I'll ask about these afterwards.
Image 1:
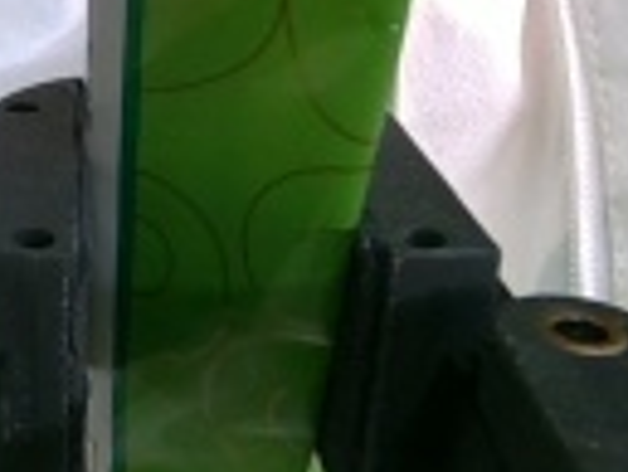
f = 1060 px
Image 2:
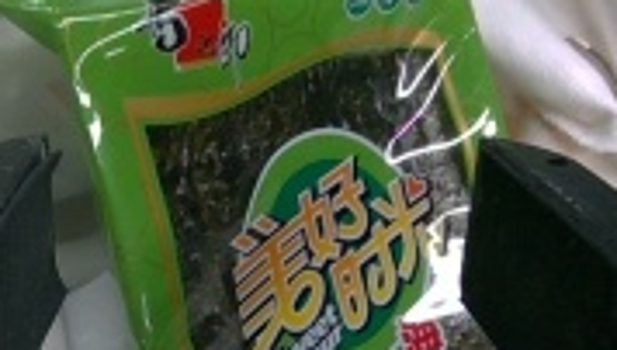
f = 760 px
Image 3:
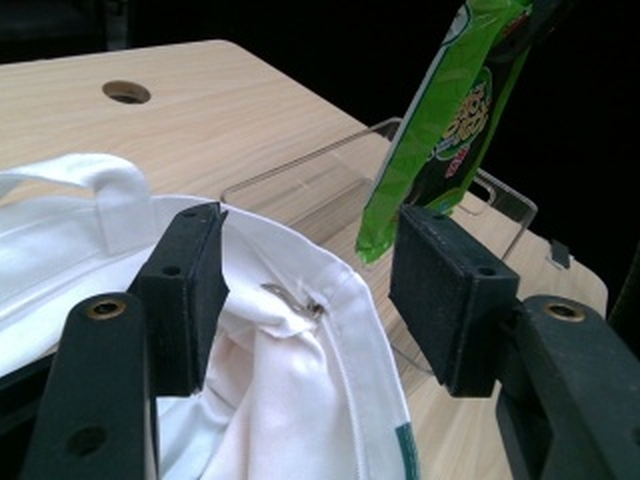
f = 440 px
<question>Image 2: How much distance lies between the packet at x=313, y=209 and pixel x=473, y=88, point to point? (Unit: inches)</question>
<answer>2.1 inches.</answer>
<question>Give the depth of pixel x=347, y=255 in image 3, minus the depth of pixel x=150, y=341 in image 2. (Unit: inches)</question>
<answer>10.3 inches.</answer>
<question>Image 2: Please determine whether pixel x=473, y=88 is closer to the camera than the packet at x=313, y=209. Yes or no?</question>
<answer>No.</answer>
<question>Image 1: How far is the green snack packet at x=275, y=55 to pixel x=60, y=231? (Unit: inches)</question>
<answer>0.9 inches.</answer>
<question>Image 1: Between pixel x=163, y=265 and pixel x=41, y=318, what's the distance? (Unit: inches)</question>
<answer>0.4 inches.</answer>
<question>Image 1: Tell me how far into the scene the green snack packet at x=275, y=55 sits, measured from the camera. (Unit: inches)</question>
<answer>3.1 inches.</answer>
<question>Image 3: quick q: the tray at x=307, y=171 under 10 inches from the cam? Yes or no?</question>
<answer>No.</answer>
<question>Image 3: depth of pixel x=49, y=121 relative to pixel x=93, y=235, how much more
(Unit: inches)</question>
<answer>6.8 inches.</answer>
